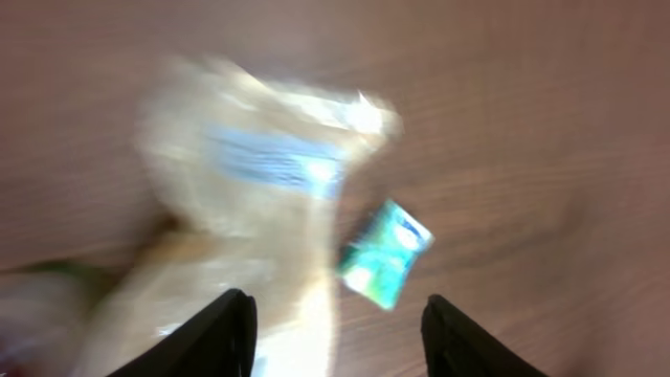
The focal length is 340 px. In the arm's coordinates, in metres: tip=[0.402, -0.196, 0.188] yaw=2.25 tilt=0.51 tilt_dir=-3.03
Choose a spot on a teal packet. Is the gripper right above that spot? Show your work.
Teal packet: at (382, 252)
Spot straight below the gripper: (266, 222)
Gap right in the picture ≈ 0.091 m
Gap up in the picture ≈ -0.024 m
Picture right, in the arm's axes = (cos(yaw), sin(yaw)) = (cos(2.25), sin(2.25)) = (-0.628, 0.778)
Picture up, in the arm's axes = (-sin(yaw), cos(yaw)) = (-0.778, -0.628)
Move = gap right × picture right + gap up × picture up = 0.091 × (-0.628, 0.778) + (-0.024) × (-0.778, -0.628) = (-0.038, 0.086) m
Target = tip + move = (0.402, -0.196) + (-0.038, 0.086) = (0.364, -0.110) m
Distance to move = √((-0.038)² + 0.086²) = 0.094 m
Lined up (within 0.02 m)? 0.094 ≥ 0.02, so no
